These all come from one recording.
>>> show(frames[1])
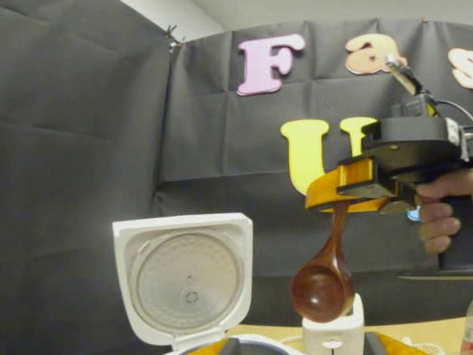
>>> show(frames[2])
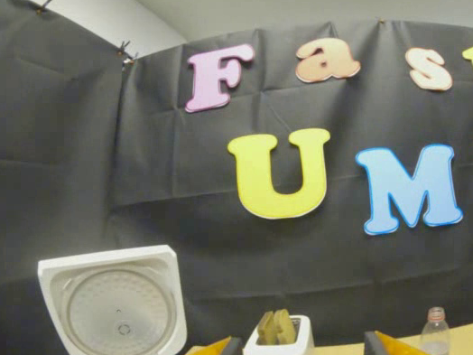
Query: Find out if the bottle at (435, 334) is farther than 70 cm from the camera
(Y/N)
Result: N.
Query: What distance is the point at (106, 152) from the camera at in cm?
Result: 113.2
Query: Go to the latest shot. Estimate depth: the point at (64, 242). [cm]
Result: 87.2
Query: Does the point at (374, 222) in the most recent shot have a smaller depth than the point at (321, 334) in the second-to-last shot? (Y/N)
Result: N.
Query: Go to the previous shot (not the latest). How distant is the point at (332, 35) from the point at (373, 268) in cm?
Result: 109.6
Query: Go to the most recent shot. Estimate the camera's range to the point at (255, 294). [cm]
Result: 89.4
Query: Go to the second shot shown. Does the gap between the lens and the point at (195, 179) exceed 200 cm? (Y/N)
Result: N.
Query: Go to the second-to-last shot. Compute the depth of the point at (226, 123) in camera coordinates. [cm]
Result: 112.4
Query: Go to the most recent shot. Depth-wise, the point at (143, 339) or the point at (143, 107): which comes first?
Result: point at (143, 339)
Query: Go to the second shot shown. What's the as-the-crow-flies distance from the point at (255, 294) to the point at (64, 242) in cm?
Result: 71.2
